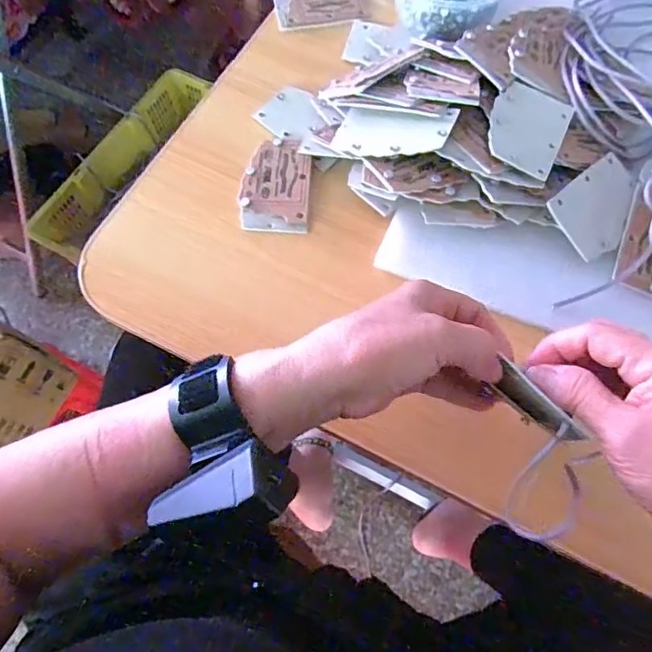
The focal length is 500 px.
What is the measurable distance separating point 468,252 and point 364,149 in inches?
4.30

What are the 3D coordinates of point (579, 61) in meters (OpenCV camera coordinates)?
(0.207, -0.215, 0.409)

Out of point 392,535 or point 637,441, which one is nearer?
point 637,441

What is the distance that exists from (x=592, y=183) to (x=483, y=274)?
106mm

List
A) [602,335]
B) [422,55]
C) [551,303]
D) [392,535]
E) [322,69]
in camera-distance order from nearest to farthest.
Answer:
[602,335], [551,303], [422,55], [322,69], [392,535]

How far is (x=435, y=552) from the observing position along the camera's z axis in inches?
31.20

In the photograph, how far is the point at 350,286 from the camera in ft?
1.27

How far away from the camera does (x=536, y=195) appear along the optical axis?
0.37 meters

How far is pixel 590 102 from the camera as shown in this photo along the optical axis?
39.2 centimetres

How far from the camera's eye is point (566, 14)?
463 millimetres

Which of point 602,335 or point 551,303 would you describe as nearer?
point 602,335

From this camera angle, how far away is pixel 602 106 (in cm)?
39.3

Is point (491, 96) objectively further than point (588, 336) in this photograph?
Yes

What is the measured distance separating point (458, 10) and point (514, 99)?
112 millimetres

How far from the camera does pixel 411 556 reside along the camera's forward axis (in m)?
0.94

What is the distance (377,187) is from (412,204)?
3.1cm

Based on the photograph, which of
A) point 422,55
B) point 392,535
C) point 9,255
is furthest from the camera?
point 9,255

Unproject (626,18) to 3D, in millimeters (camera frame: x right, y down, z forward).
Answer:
(278, -284, 464)

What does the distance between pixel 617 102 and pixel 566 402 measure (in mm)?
278

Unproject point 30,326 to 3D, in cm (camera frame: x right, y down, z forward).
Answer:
(-63.9, 0.1, 108.8)

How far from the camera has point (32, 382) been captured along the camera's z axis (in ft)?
2.27

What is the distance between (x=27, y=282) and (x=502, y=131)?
3.644 feet

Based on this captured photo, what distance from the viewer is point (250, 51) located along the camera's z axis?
464mm
